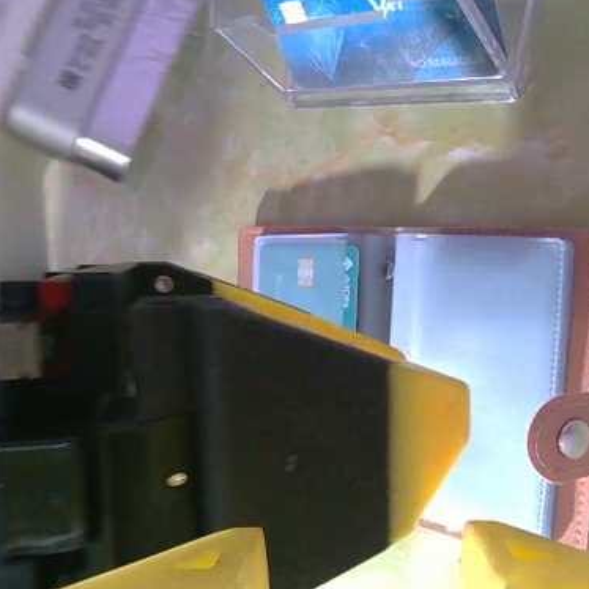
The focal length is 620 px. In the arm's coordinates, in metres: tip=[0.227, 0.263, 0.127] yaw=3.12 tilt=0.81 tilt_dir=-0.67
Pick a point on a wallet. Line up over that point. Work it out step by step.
Wallet: at (507, 361)
Going straight down, the gripper lands at: (550, 468)
Error right in the image ~ -0.027 m
Error up in the image ~ 0.023 m
Image right, in the arm's axes = (cos(yaw), sin(yaw)) = (cos(3.12), sin(3.12)) = (-1.000, 0.022)
Image up, in the arm's axes = (-sin(yaw), cos(yaw)) = (-0.022, -1.000)
Move = error right * image right + error up * image up = -0.027 * (-1.000, 0.022) + 0.023 * (-0.022, -1.000) = (0.026, -0.024) m
Target = tip + move = (0.227, 0.263) + (0.026, -0.024) = (0.253, 0.239) m
Distance to move = sqrt(0.026**2 + (-0.024)**2) = 0.035 m
Lined up before moving (within 0.02 m)? 0.035 >= 0.02, so no
